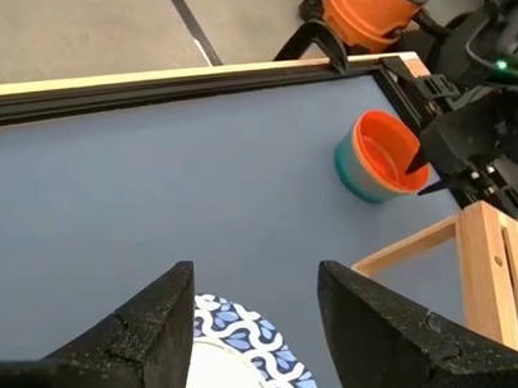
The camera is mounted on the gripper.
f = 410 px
Operator: Can you estimate how wide the teal bowl at (354, 177) actually is in cm?
Robot: Approx. 11.2 centimeters.
Operator: What's the distance from my viewpoint to the teal bowl at (354, 177) in cm?
Robot: Approx. 52.8 centimeters.
